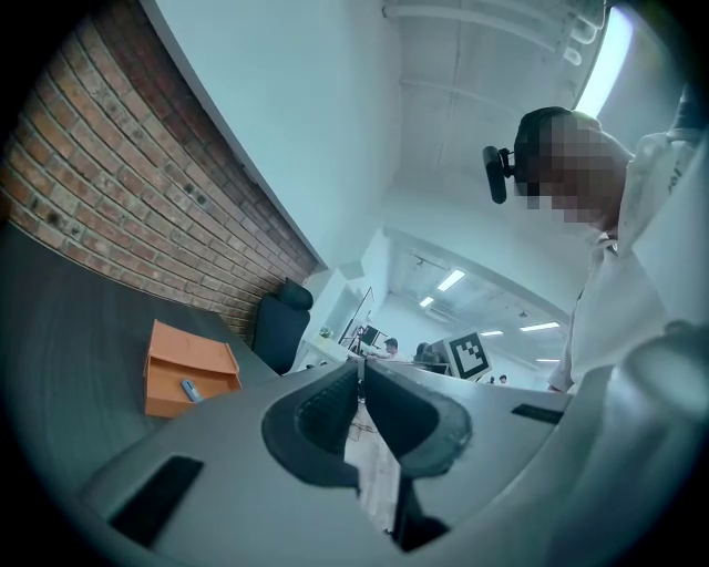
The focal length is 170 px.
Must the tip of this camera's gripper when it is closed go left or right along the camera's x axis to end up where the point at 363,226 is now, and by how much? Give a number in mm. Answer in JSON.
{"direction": "right", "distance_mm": 70}

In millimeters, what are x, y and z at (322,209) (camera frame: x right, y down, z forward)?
(-218, -470, 1048)

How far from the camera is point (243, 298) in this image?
0.913 metres

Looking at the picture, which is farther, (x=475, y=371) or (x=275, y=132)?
(x=275, y=132)

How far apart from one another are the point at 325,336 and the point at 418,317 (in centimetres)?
435.8

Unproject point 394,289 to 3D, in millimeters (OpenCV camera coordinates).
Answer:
(1329, 304, 5617)

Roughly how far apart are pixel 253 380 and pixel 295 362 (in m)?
1.045

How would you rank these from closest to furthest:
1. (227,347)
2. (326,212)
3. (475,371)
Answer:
(475,371), (227,347), (326,212)

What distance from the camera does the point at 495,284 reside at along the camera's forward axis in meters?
1.484

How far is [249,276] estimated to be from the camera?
89.9 cm

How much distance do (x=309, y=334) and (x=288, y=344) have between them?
37.0 centimetres

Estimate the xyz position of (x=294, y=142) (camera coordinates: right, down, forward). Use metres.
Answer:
(-0.282, -0.632, 0.609)

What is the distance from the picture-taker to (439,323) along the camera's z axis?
5040mm

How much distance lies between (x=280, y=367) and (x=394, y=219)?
1.709 m

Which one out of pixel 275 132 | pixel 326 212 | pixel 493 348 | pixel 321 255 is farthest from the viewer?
pixel 493 348

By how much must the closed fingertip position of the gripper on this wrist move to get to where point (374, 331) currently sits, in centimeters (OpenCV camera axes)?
(49.5, 129.7, 419.1)

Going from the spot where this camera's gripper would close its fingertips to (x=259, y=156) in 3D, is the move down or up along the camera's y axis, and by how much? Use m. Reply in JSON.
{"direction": "up", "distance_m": 0.543}

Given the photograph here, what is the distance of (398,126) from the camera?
1.368 m

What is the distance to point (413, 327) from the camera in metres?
5.126

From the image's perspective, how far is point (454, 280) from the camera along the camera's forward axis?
10.593 ft

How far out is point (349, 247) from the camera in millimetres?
1522

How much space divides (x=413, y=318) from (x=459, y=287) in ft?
6.174

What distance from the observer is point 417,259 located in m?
3.656

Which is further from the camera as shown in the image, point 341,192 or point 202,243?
point 341,192

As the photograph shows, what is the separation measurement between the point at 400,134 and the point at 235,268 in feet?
6.836

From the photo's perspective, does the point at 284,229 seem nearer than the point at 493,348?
Yes

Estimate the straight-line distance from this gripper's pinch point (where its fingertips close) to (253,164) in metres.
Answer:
0.773
